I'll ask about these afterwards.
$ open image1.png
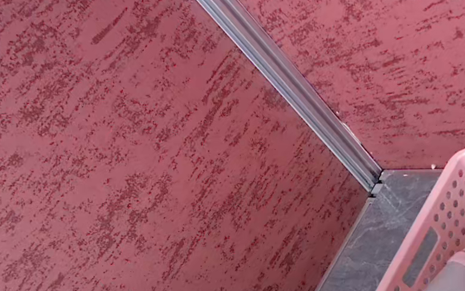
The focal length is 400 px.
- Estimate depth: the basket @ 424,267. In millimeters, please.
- 400 millimetres.
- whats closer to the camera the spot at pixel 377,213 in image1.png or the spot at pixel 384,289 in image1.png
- The spot at pixel 384,289 in image1.png.
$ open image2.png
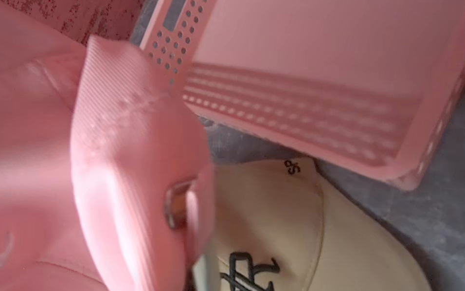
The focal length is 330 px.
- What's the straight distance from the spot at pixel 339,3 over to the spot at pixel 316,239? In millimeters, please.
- 223 millimetres.
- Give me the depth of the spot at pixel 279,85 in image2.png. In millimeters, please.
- 378 millimetres.
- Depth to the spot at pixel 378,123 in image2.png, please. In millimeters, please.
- 311 millimetres.
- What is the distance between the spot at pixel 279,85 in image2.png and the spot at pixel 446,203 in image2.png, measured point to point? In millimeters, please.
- 177 millimetres.
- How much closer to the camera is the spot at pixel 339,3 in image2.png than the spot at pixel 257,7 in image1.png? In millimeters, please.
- 250 millimetres.
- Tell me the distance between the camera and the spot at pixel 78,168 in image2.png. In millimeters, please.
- 81 millimetres.
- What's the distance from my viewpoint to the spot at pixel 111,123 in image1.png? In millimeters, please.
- 585 millimetres.
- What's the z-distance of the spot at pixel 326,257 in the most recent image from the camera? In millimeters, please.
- 281 millimetres.
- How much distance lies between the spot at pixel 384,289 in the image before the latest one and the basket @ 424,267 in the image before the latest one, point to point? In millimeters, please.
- 57 millimetres.
